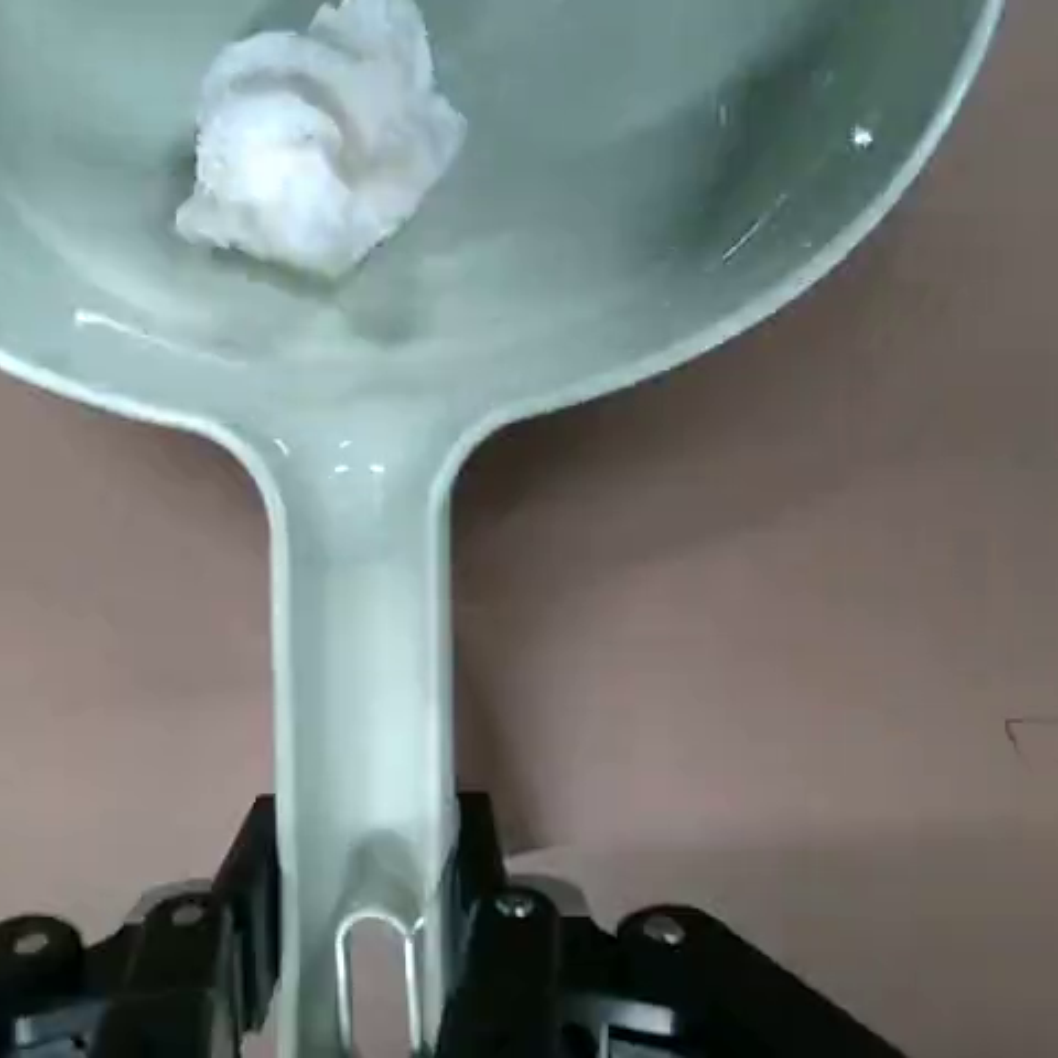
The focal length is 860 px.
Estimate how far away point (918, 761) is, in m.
0.206
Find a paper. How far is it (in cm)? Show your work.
Position in the image: (320, 139)
Endpoints: (199, 106), (454, 157)
Apparent size = sqrt((454 - 199)^2 + (157 - 106)^2) = 260 px
Physical size: about 5.9 cm
Distance from the camera = focal length * physical size / apparent size = 860 * 5.9 / 260 = 19.5 cm
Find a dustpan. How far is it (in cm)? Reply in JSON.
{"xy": [360, 530], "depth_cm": 15.0}
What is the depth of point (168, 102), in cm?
19.6
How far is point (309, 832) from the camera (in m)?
0.141
